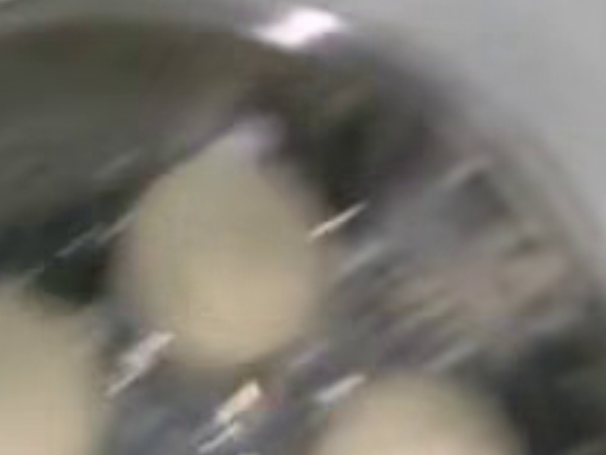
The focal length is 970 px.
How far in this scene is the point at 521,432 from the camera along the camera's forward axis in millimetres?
356

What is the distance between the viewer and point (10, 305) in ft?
1.071

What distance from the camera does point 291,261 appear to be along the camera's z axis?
1.199 feet

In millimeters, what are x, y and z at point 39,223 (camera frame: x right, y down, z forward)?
(-95, -1, 373)

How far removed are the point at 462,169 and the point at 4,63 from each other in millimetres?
167

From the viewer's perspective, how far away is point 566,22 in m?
0.715

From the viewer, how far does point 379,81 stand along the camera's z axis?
0.378 meters

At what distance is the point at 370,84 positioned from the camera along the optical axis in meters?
0.379

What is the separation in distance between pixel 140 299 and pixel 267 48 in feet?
0.339

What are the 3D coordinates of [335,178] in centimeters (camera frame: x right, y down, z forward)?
(1.5, -1.9, 39.9)

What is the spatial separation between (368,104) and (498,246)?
0.248ft

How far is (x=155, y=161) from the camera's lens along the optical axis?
390 millimetres

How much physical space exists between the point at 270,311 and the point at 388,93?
9.6 cm

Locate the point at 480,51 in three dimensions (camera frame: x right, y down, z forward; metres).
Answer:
(0.125, -0.122, 0.676)

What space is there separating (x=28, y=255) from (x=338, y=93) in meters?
0.131

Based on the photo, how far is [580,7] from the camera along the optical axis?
727 millimetres

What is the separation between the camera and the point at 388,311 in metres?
0.382
